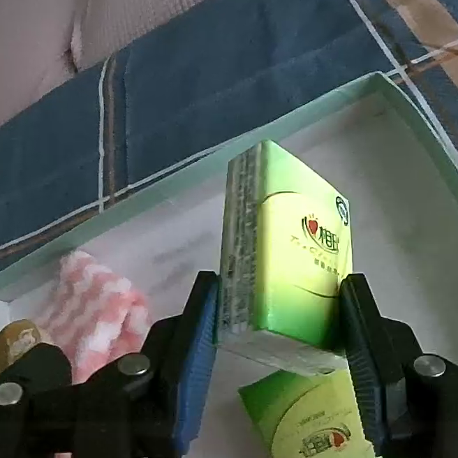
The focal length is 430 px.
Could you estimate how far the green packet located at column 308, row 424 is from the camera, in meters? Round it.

About 0.14 meters

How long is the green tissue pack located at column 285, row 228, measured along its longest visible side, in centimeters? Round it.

About 6 centimeters

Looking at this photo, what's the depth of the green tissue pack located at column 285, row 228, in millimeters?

About 114 millimeters

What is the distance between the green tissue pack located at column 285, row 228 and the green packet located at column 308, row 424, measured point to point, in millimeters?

About 84 millimeters

